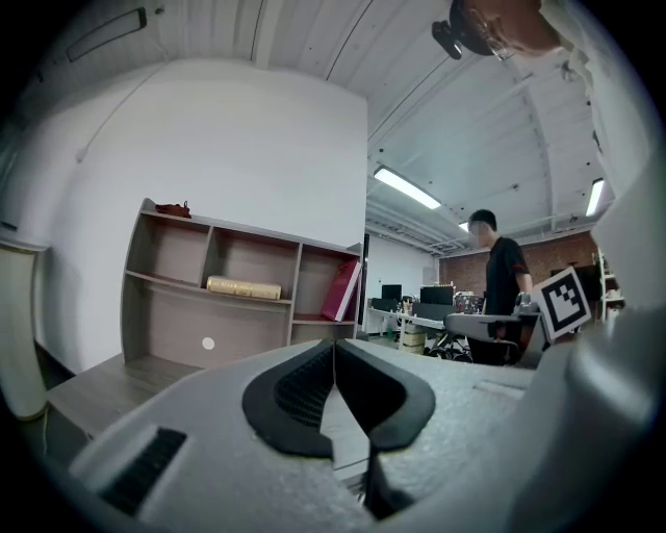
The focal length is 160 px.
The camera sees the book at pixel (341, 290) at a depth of 0.602m.
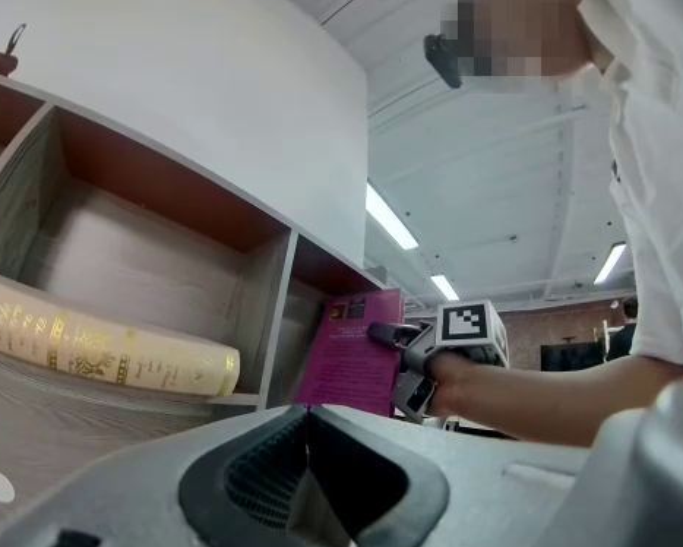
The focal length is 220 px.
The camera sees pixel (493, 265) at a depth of 3.516m.
